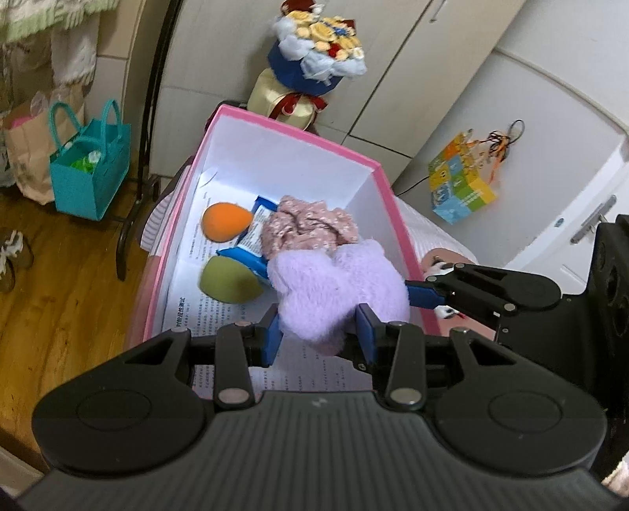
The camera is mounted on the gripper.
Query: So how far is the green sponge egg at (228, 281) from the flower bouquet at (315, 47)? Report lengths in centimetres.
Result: Around 55.7 cm
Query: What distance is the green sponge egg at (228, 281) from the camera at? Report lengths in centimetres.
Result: Around 24.3 cm
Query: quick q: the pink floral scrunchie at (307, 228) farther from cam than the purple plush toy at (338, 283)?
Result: Yes
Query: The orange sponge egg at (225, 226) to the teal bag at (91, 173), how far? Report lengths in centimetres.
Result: Around 60.8 cm
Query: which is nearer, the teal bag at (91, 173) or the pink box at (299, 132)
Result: The pink box
